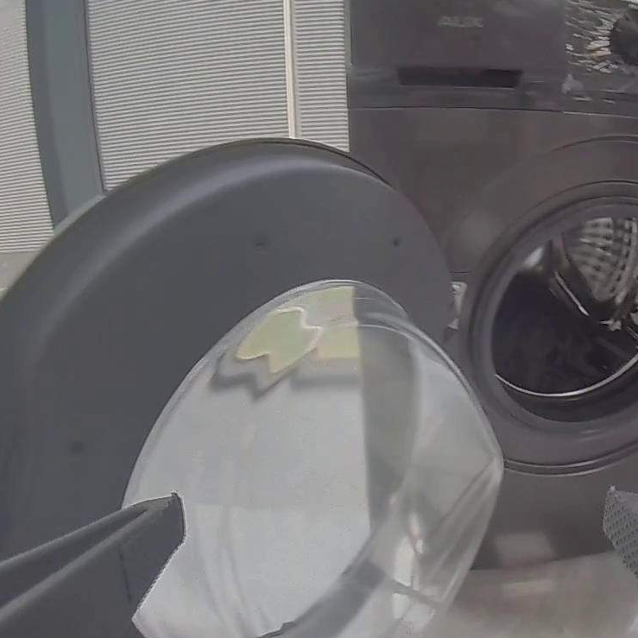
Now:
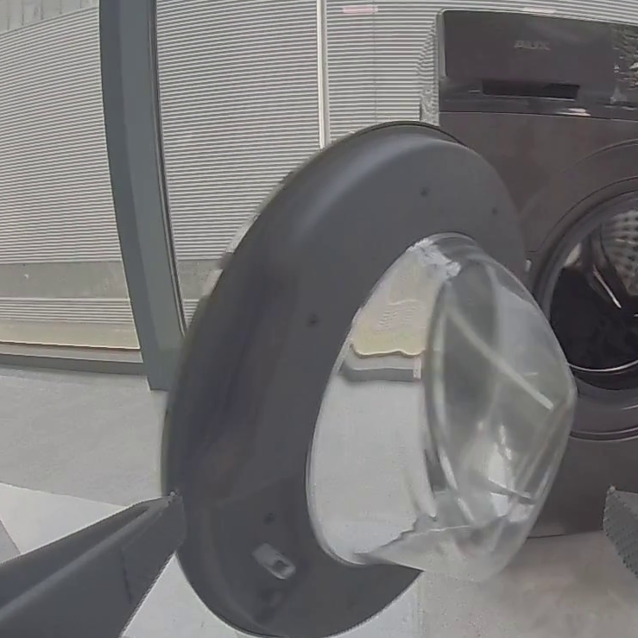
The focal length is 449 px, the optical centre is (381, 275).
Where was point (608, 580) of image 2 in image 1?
[564, 616]
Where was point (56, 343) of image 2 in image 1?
hidden
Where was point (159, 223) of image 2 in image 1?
hidden
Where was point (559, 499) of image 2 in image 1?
[511, 532]
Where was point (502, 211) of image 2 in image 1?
[408, 240]
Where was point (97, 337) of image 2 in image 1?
hidden
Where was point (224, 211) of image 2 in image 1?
hidden
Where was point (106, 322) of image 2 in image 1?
hidden
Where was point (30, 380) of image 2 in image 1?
out of view
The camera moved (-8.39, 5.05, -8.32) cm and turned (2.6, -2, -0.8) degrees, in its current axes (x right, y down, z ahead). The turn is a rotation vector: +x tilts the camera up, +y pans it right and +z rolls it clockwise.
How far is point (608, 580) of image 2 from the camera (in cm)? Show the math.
Match in image 1: (564, 616)
Lens distortion: too large to triangulate
Estimated depth ≈ 61.3 cm
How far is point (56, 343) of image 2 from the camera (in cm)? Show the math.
Match in image 1: hidden, so can't triangulate
Estimated depth ≈ 136.0 cm
